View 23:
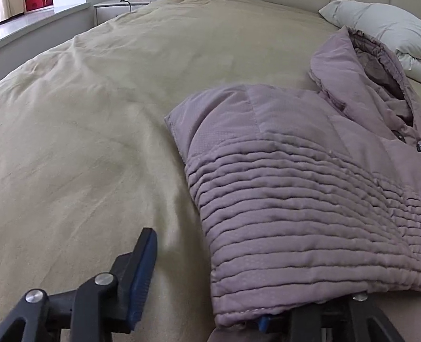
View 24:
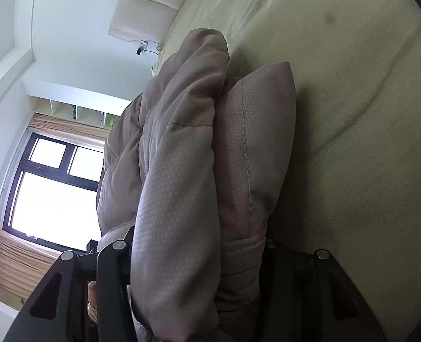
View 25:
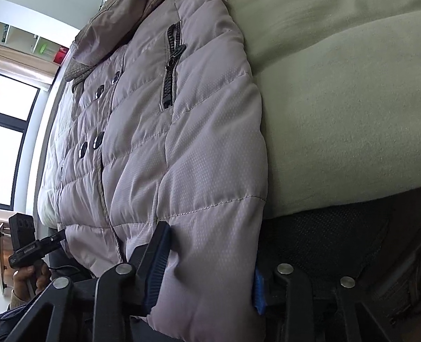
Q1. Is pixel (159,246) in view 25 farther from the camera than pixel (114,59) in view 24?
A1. no

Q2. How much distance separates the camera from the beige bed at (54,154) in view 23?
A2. about 16.1 cm

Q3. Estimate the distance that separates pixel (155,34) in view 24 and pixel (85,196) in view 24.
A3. about 208.1 cm

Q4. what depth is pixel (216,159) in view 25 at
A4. about 11.1 cm

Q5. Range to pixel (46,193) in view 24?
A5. about 165.0 cm

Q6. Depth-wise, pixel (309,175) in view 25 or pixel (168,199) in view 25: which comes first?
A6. pixel (309,175) in view 25

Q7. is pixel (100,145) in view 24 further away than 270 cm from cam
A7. no

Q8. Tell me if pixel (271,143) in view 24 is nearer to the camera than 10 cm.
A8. yes

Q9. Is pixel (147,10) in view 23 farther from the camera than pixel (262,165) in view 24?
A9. yes

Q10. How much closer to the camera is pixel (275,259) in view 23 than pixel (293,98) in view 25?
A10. 3.0 cm

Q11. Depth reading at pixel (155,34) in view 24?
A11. about 124.3 cm

